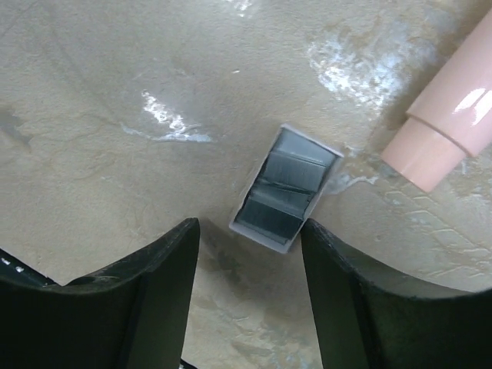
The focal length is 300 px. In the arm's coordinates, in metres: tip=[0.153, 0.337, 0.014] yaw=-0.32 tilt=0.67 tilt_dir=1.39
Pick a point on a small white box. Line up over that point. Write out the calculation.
Small white box: at (258, 237)
Going straight down, the gripper lands at: (250, 222)
Gap right in the image ≈ 0.005 m
Gap up in the image ≈ -0.008 m
Image right, in the arm's axes = (cos(yaw), sin(yaw)) = (cos(-0.32), sin(-0.32)) = (0.949, -0.315)
Image up, in the arm's axes = (-sin(yaw), cos(yaw)) = (0.315, 0.949)
Move = gap right * image right + gap up * image up = 0.005 * (0.949, -0.315) + (-0.008) * (0.315, 0.949) = (0.002, -0.009) m
Target = tip + move = (0.153, 0.337) + (0.002, -0.009) = (0.155, 0.328) m
Length of the move = sqrt(0.002^2 + (-0.009)^2) = 0.009 m
Lined up already (within 0.02 m)? 0.009 < 0.02, so yes
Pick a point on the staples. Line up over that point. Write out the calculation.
Staples: at (284, 184)
Going straight down, the gripper lands at: (250, 222)
Gap right in the image ≈ 0.017 m
Gap up in the image ≈ 0.021 m
Image right, in the arm's axes = (cos(yaw), sin(yaw)) = (cos(-0.32), sin(-0.32)) = (0.949, -0.315)
Image up, in the arm's axes = (-sin(yaw), cos(yaw)) = (0.315, 0.949)
Move = gap right * image right + gap up * image up = 0.017 * (0.949, -0.315) + 0.021 * (0.315, 0.949) = (0.023, 0.015) m
Target = tip + move = (0.153, 0.337) + (0.023, 0.015) = (0.176, 0.352) m
Length of the move = sqrt(0.023^2 + 0.015^2) = 0.027 m
Lined up already (within 0.02 m)? 0.027 >= 0.02, so no
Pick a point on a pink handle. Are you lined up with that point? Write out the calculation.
Pink handle: at (446, 123)
Going straight down, the gripper lands at: (250, 222)
Gap right in the image ≈ 0.074 m
Gap up in the image ≈ 0.050 m
Image right, in the arm's axes = (cos(yaw), sin(yaw)) = (cos(-0.32), sin(-0.32)) = (0.949, -0.315)
Image up, in the arm's axes = (-sin(yaw), cos(yaw)) = (0.315, 0.949)
Move = gap right * image right + gap up * image up = 0.074 * (0.949, -0.315) + 0.050 * (0.315, 0.949) = (0.086, 0.024) m
Target = tip + move = (0.153, 0.337) + (0.086, 0.024) = (0.239, 0.361) m
Length of the move = sqrt(0.086^2 + 0.024^2) = 0.089 m
Lined up (within 0.02 m)? 0.089 >= 0.02, so no
